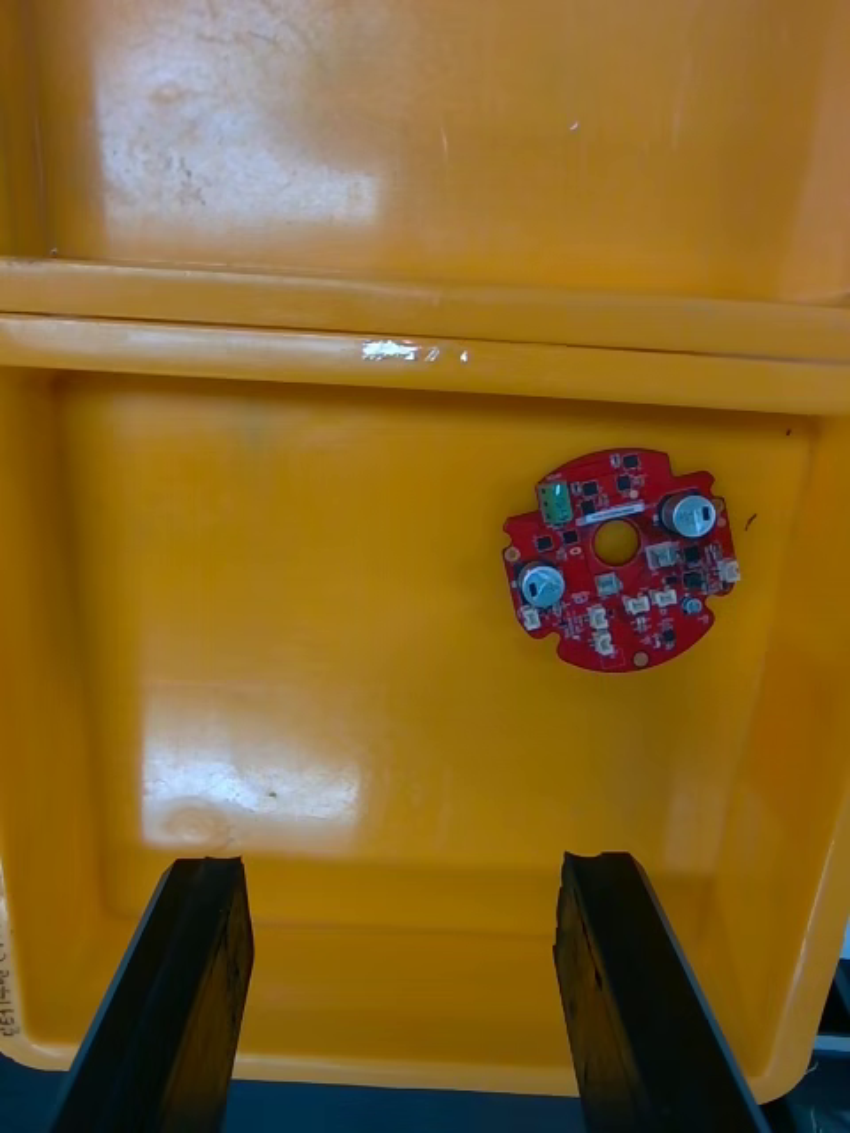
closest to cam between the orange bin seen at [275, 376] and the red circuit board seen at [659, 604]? The orange bin
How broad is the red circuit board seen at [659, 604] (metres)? 0.091 metres
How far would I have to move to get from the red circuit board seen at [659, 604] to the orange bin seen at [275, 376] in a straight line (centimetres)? 17.6 centimetres
